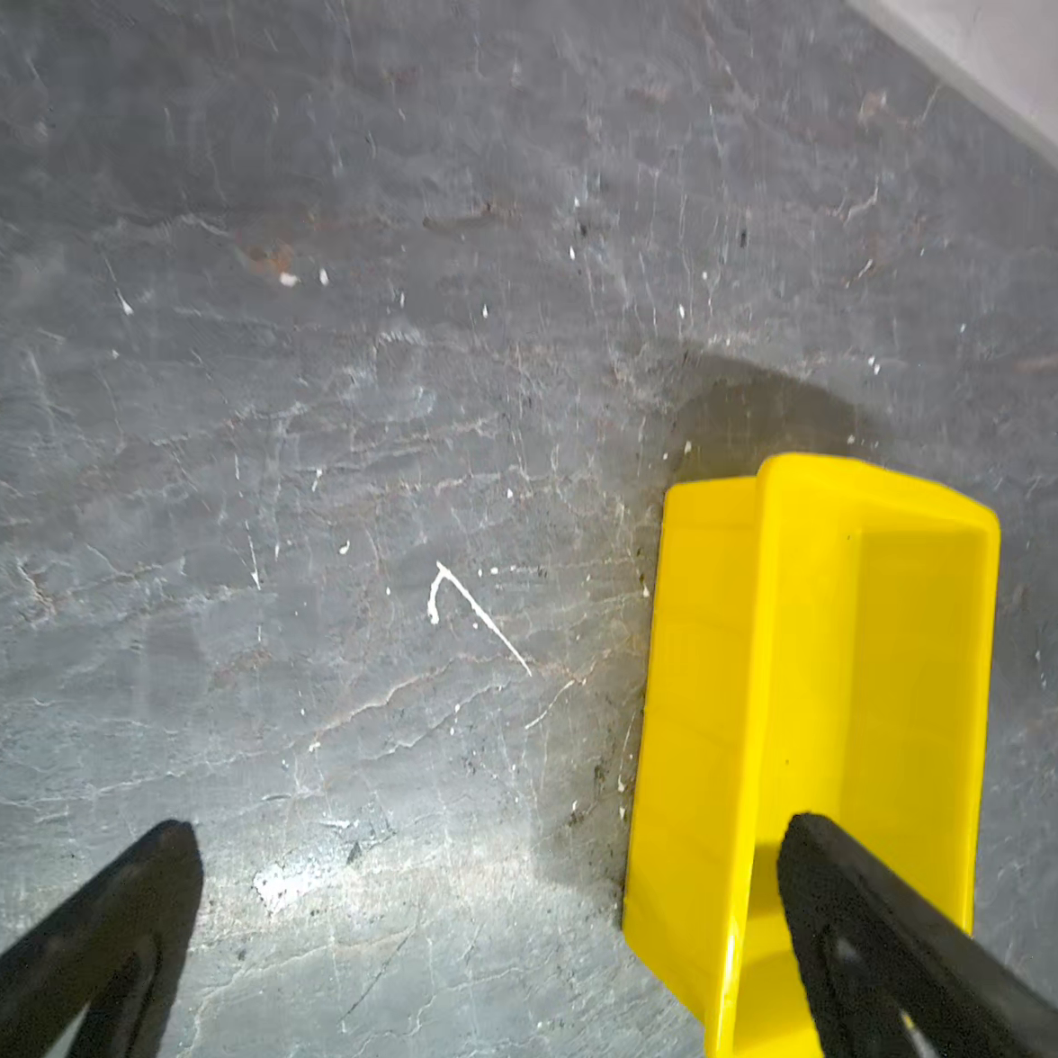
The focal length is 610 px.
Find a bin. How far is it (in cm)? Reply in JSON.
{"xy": [827, 575], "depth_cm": 37.0}
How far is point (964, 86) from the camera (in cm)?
43.7
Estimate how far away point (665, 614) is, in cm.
30.3
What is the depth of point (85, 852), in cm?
21.4
